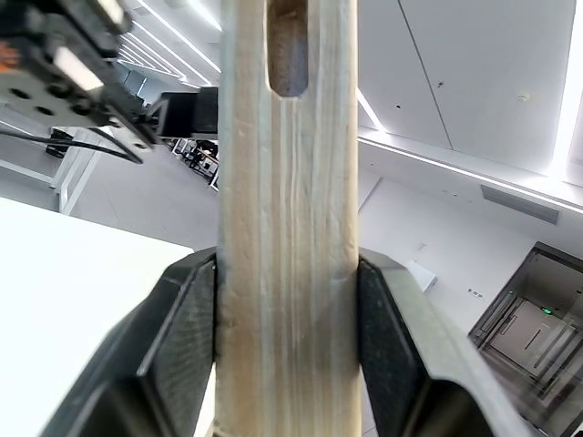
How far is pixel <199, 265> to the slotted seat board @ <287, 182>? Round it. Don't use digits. Four centimetres
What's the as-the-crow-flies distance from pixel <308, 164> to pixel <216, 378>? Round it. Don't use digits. Seven centimetres
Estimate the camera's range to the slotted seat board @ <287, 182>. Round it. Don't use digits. Eight centimetres
